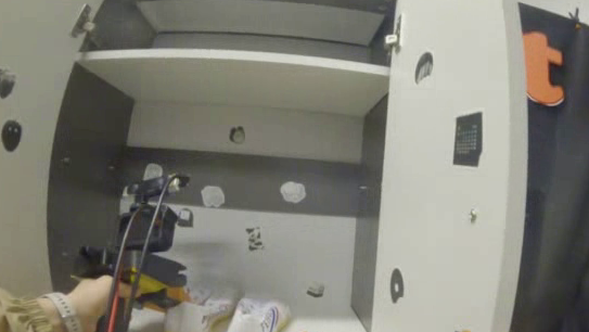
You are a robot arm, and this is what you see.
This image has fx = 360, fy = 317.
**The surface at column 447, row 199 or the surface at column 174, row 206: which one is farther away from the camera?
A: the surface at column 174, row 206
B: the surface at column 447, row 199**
A: the surface at column 174, row 206

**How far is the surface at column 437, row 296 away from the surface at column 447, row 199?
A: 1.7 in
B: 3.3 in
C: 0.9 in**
B: 3.3 in

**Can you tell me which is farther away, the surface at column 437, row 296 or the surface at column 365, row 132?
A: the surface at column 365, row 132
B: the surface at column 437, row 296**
A: the surface at column 365, row 132

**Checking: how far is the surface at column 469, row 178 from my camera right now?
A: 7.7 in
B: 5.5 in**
A: 7.7 in

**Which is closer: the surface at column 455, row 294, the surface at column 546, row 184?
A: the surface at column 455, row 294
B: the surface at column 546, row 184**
A: the surface at column 455, row 294

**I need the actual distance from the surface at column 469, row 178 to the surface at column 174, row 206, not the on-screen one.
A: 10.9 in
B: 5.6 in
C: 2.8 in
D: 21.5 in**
D: 21.5 in

